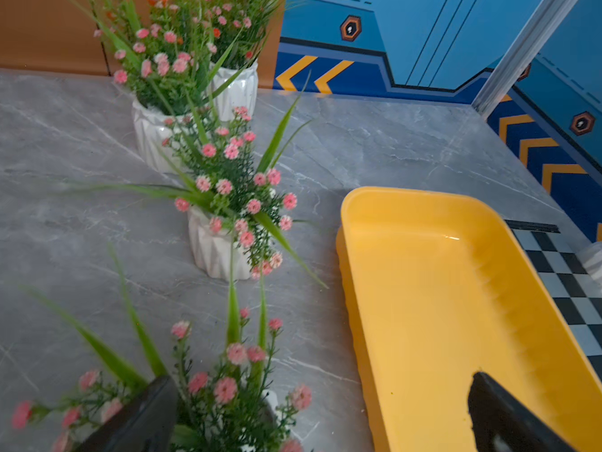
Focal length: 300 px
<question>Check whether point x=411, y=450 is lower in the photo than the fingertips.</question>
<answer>Yes.</answer>
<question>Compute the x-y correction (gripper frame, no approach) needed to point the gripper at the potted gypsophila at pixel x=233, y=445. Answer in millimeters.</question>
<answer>The gripper should go 48 millimeters to the left and 83 millimeters down.</answer>
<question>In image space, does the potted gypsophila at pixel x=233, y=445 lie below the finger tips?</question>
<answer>Yes.</answer>
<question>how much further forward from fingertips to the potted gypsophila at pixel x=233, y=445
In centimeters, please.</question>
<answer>2.9 centimeters forward.</answer>
